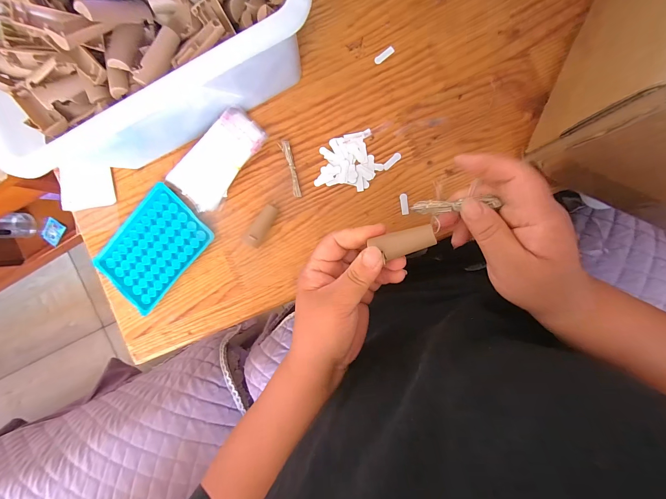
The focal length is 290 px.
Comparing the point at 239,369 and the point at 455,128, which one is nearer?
the point at 455,128

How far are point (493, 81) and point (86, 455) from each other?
2.711 ft

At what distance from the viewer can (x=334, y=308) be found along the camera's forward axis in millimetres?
213

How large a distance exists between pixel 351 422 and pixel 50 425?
0.817m

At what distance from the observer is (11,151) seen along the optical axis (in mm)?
230

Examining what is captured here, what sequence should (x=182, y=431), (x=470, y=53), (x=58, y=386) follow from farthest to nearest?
1. (x=58, y=386)
2. (x=182, y=431)
3. (x=470, y=53)

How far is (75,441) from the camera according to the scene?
1.750 ft

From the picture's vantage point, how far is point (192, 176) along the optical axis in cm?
31.5

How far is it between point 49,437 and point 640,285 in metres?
1.080

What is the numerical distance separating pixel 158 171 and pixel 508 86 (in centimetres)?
40.0

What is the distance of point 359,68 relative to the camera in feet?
1.007

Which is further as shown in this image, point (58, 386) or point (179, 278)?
point (58, 386)

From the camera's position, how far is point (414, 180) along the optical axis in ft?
1.009

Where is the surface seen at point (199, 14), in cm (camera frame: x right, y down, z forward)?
(-10.5, -18.5, 22.5)

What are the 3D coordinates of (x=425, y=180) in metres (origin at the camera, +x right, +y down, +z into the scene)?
(0.099, -0.073, 0.305)

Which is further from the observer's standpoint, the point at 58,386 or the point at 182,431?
the point at 58,386

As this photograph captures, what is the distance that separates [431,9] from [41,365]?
1.511 m

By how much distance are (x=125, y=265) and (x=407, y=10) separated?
1.397 ft

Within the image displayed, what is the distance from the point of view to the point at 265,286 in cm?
33.1

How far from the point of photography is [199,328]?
1.128 ft

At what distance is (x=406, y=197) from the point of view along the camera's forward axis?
30.7 centimetres

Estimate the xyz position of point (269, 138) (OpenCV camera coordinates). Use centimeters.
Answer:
(-7.0, -12.4, 31.8)

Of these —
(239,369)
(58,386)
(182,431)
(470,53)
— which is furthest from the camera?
(58,386)
